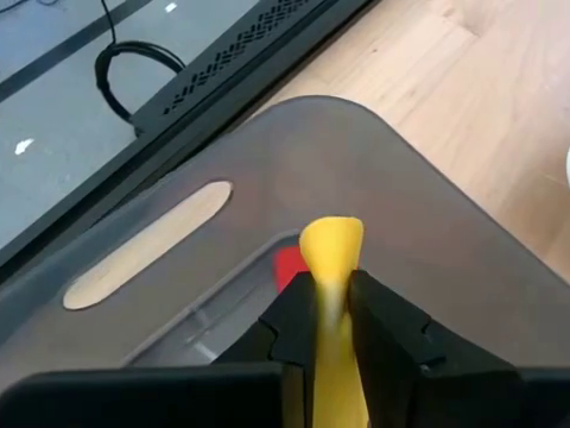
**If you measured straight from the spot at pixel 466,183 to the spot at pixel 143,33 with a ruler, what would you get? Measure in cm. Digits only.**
144.7

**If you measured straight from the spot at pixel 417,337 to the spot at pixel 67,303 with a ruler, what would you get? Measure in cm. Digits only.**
15.2

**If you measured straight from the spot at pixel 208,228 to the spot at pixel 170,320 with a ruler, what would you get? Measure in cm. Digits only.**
4.3

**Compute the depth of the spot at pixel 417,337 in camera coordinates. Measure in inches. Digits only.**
2.6

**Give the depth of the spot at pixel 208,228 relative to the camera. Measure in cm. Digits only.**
17.8

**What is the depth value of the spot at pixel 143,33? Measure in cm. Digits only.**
136.0

